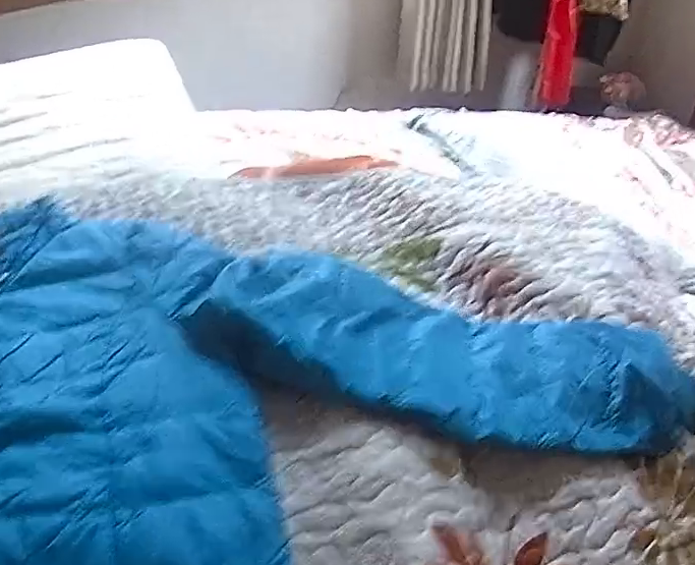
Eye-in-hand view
**Question:** How far from the camera would you say the point at (311, 269) is? Roughly is fine.
**Answer:** The depth is 445 mm.

**Question:** How far from the camera would you say the point at (392, 277) is? Roughly is fine.
**Answer:** The depth is 538 mm.

**Question:** How far from the camera would you say the point at (537, 104) is? Roughly is fine.
**Answer:** The depth is 2010 mm.

**Question:** How far from the camera would you say the point at (176, 127) is? Roughly is fine.
**Answer:** The depth is 739 mm.

